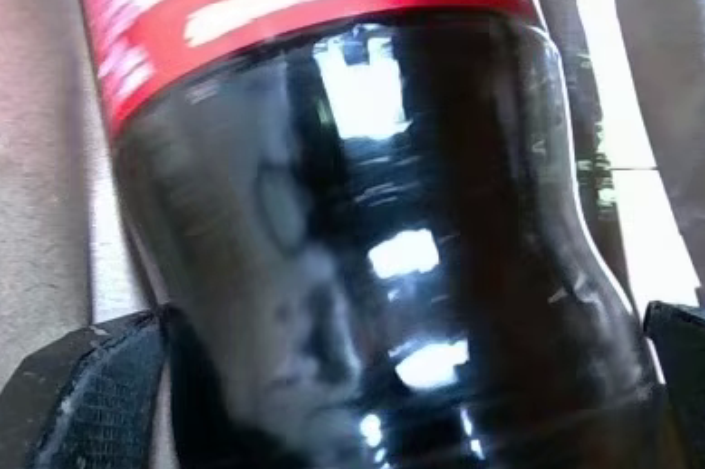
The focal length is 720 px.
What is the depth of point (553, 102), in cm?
9.6
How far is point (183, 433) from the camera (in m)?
0.095
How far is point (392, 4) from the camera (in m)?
0.083
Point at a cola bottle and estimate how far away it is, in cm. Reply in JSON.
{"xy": [414, 401], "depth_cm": 7.8}
